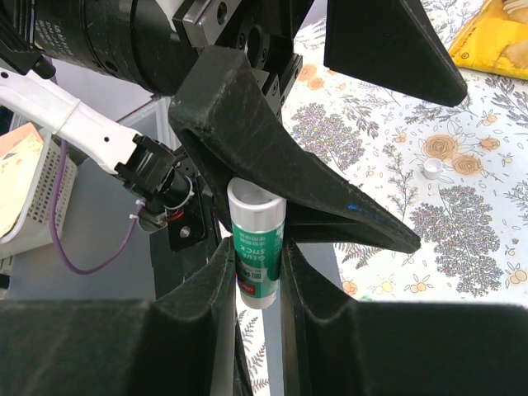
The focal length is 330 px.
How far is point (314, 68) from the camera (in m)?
0.58
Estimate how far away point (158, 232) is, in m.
0.57
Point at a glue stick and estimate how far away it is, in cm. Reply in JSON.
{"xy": [257, 210], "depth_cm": 10.5}
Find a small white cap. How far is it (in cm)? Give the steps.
Location: (433, 167)
Edges: (433, 158), (433, 179)
Apparent span = 179 - 158 = 21 px
Real span ≈ 2.6 cm
Distance from the camera = focal length × real span / apparent span = 330 × 2.6 / 21 = 40.9 cm
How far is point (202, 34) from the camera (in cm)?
9.0
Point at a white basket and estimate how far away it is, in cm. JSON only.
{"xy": [30, 234], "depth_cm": 61.2}
